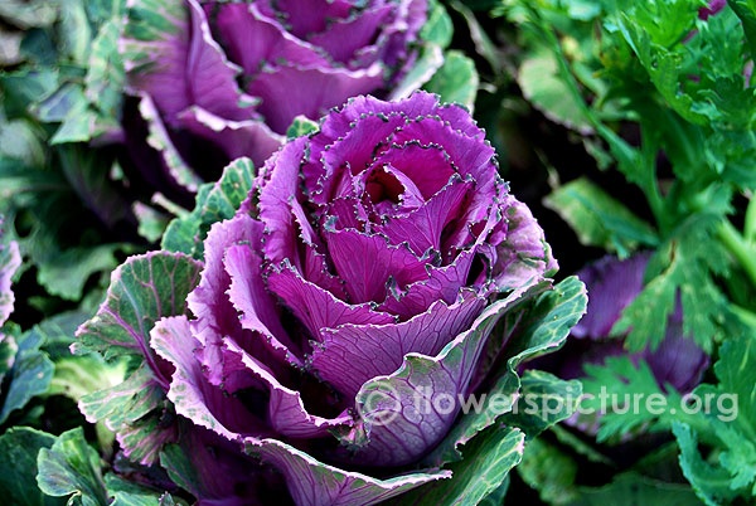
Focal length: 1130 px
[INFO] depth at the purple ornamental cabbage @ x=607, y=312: 739 mm
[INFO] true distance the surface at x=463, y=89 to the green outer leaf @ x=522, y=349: 225 mm
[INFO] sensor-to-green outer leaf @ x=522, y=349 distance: 569 mm
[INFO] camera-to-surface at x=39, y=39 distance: 923 mm
